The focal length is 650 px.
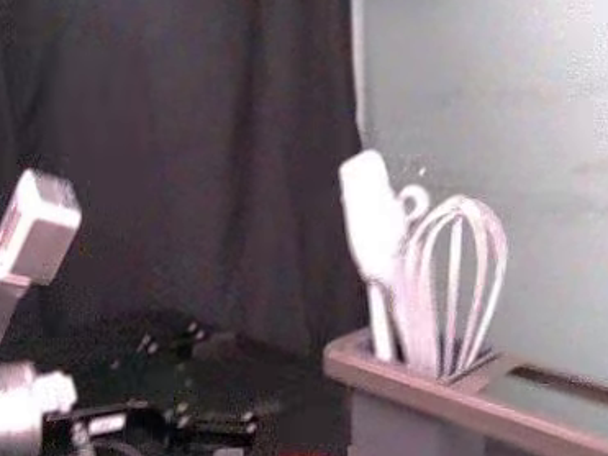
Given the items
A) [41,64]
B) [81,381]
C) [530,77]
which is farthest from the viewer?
[530,77]

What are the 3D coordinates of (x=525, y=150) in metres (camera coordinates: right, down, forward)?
(0.277, -0.098, 0.837)

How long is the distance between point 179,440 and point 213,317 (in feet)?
1.816

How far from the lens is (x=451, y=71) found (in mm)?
882

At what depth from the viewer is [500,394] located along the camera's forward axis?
30.2cm

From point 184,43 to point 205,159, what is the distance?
159 mm

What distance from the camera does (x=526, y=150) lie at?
0.836 m

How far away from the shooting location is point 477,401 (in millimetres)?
287

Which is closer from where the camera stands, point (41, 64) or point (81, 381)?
point (81, 381)

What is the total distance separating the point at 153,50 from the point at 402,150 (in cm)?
37.8

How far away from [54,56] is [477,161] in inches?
21.97

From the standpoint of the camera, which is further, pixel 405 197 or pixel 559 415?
pixel 405 197

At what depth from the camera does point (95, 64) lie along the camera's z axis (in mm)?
791

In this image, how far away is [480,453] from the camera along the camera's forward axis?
34.0 centimetres

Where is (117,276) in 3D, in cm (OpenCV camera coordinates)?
(-25.6, 6.6, 86.6)

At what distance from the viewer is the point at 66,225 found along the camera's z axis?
0.305 metres

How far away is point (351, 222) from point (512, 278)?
2.000 ft

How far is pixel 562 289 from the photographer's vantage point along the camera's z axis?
2.751 feet

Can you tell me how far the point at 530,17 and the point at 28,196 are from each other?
0.686 m

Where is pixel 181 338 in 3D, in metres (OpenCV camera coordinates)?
(-0.088, 0.079, 0.456)

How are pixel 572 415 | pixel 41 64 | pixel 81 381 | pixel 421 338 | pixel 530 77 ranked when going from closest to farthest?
pixel 572 415 → pixel 421 338 → pixel 81 381 → pixel 41 64 → pixel 530 77

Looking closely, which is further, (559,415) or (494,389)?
(494,389)

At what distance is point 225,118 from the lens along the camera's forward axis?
0.898 m
